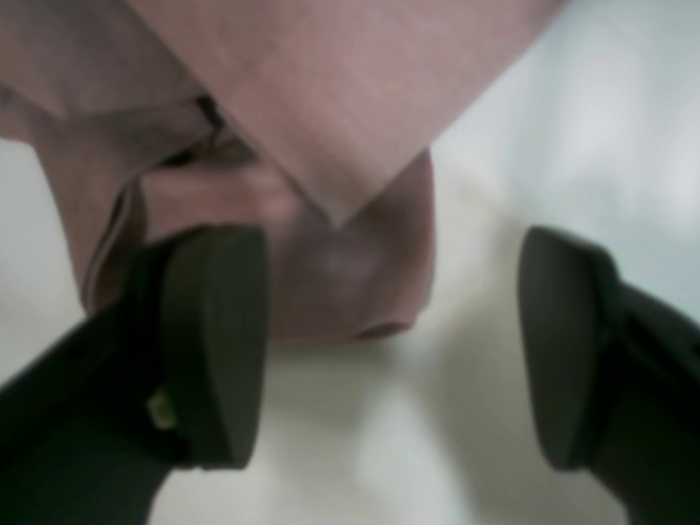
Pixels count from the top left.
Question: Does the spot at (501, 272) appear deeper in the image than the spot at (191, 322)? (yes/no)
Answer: yes

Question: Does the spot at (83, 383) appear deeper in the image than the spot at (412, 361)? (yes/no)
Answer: no

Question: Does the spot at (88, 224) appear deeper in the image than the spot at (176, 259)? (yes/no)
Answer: yes

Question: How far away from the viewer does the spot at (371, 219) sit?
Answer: 6 in

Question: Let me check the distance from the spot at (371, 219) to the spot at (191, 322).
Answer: 3 in

